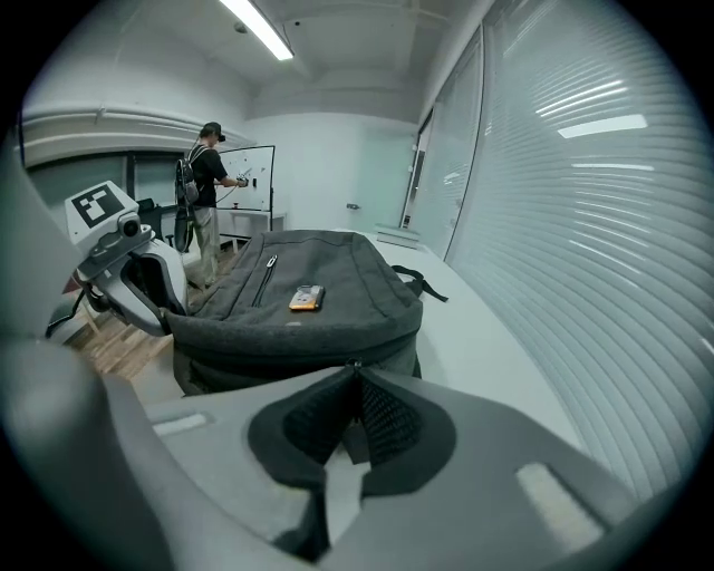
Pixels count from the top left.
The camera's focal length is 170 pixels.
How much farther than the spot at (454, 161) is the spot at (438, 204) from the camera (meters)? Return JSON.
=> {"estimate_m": 0.201}
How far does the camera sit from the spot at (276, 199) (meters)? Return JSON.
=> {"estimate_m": 2.738}
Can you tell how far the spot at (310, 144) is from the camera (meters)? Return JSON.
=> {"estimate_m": 2.286}
